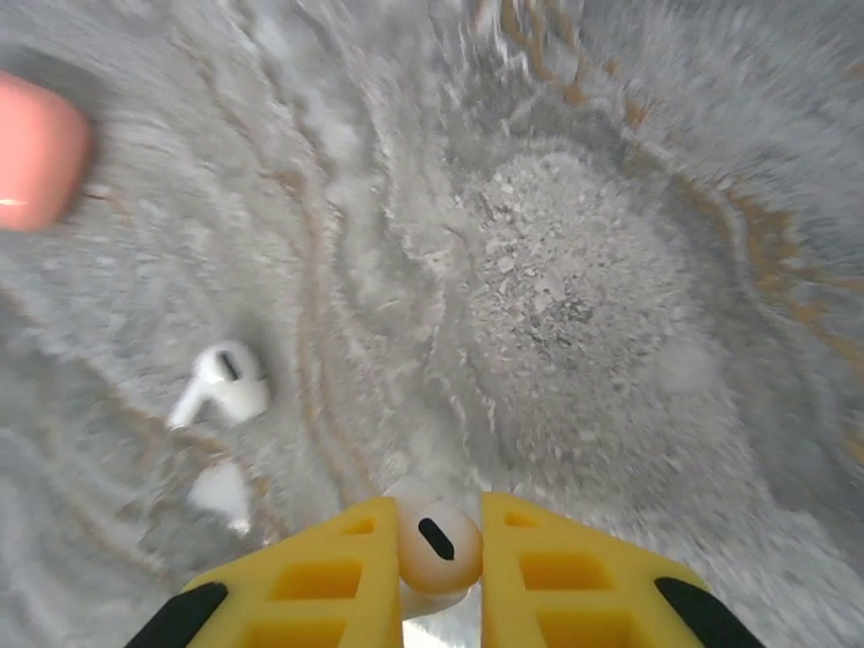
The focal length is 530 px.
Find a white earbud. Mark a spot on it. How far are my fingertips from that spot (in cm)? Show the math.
Where the fingertips would meet: pixel (439, 524), depth ≈ 9.3 cm
White earbud: pixel (435, 547), depth ≈ 8.3 cm
Forward = object depth - fingertip depth = 8.3 - 9.3 = -1.0 cm
Right of the fingertips ≈ -0.1 cm
Down from the fingertips ≈ 0.0 cm
Distance = √(forward² + right² + down²) = √((-1.0)² + (-0.1)² + 0.0²) = 1.0 cm
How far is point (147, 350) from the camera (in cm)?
16.0
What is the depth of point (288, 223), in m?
0.149
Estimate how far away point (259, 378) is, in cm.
14.5
